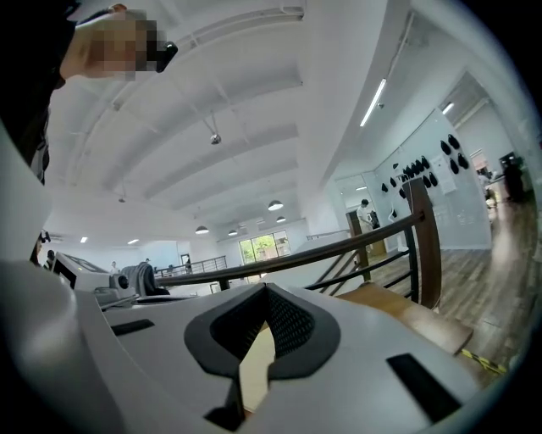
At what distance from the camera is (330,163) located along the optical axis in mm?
2056

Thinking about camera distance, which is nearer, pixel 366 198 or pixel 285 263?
pixel 285 263

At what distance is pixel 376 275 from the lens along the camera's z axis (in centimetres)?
187.7

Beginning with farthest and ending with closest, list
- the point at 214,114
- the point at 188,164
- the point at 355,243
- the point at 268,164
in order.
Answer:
the point at 268,164 > the point at 188,164 > the point at 214,114 > the point at 355,243

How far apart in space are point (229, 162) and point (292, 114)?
2.15 meters

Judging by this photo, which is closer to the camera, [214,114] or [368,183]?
[214,114]

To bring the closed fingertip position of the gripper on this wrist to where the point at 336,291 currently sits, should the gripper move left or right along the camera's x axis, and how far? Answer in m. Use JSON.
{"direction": "right", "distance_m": 1.254}

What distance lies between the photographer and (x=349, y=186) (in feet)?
11.39

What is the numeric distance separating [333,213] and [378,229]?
2.77 metres

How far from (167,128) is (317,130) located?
3.02 metres

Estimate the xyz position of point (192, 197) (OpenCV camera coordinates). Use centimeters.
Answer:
(-287.1, -89.7, 455.7)

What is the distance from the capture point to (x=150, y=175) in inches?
113.56

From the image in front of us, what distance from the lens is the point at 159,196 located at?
3883mm

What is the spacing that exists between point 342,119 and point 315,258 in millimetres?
1710

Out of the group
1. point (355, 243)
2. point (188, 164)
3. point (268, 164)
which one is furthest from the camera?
point (268, 164)

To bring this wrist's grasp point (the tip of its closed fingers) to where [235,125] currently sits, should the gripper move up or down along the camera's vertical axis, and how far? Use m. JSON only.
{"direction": "up", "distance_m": 2.196}

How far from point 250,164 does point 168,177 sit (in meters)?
2.63

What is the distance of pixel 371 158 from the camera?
9.500 ft

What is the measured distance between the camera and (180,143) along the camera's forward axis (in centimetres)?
240.2

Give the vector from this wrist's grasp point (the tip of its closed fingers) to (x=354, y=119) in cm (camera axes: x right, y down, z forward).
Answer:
(104.9, -123.3, 98.8)

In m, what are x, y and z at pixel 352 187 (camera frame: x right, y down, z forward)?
(2.681, -0.996, 3.440)

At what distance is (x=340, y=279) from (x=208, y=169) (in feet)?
13.50

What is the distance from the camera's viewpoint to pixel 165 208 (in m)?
4.60

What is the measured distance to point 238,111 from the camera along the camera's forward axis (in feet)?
6.96

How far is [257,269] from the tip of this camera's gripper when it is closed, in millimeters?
717

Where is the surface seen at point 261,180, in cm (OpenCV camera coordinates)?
(-18.8, -152.1, 484.6)

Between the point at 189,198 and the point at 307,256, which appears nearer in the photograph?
the point at 307,256
